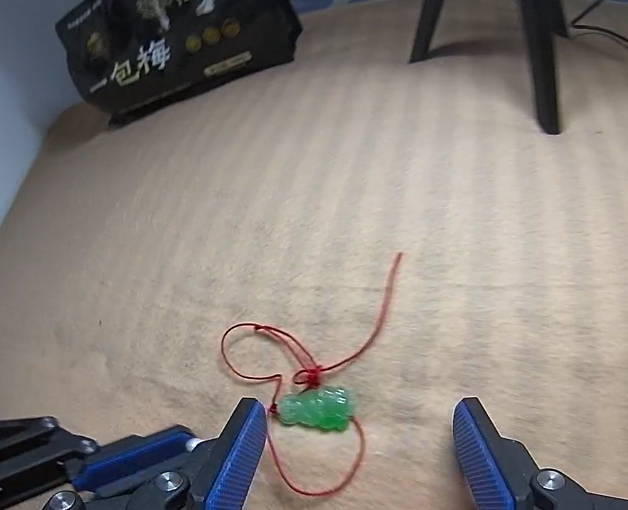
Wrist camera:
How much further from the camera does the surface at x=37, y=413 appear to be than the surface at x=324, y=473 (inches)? 3.2
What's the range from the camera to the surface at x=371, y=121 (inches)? 8.8
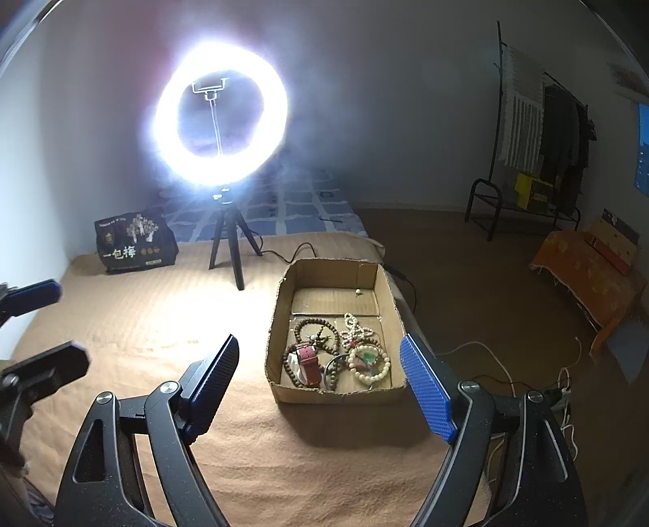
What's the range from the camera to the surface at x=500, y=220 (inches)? 67.5
